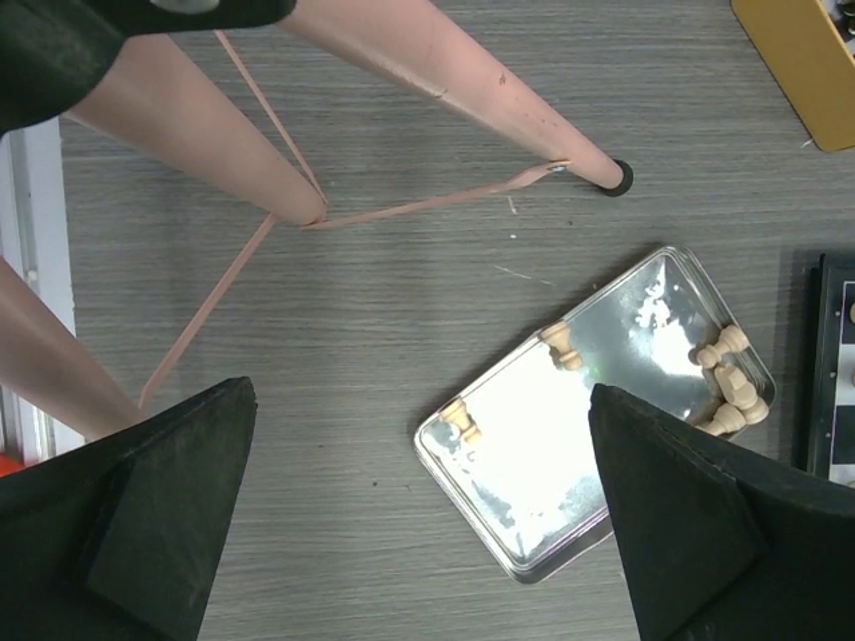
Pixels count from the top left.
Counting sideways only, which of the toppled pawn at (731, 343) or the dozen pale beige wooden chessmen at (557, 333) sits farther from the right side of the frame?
the dozen pale beige wooden chessmen

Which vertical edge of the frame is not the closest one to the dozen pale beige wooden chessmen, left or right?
left

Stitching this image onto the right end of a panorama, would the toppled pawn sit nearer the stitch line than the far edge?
no

